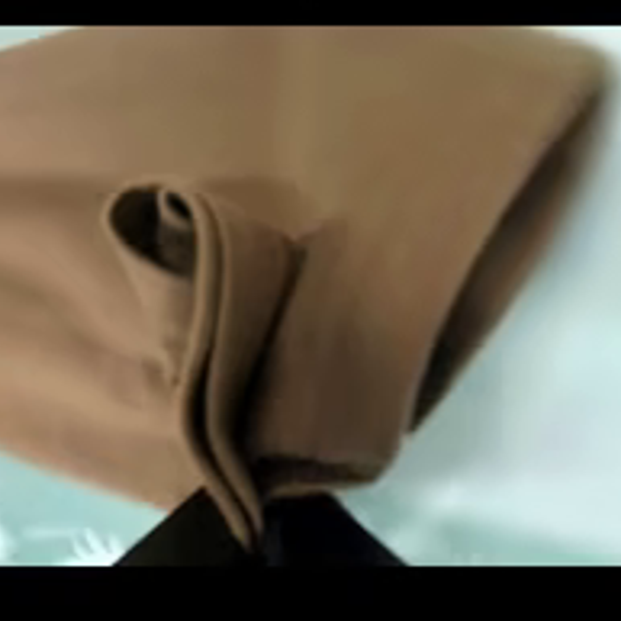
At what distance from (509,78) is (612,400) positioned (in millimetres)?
74

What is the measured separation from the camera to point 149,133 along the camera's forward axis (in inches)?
8.26

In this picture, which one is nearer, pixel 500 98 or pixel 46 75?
pixel 500 98

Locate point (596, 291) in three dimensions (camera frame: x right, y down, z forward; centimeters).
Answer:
(6.1, -0.4, 16.4)

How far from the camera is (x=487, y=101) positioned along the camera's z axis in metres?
0.161

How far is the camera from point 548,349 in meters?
0.177

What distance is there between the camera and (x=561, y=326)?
0.173m

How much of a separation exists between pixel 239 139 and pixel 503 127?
70 mm

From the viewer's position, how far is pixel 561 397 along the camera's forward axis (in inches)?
7.10

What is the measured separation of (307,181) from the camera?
0.190 metres

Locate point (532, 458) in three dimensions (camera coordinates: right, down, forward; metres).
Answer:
(0.057, 0.038, 0.193)

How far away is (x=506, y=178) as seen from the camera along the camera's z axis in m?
0.163

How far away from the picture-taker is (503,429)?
19.5 centimetres

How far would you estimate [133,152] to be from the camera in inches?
8.40

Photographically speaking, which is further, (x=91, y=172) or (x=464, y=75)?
(x=91, y=172)

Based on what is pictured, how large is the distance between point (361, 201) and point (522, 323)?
0.158 feet

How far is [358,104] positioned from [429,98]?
18 mm

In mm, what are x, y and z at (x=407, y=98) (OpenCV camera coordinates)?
(21, -48, 170)

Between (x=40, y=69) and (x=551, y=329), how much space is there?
0.536 feet

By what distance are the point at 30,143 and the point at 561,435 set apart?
177mm
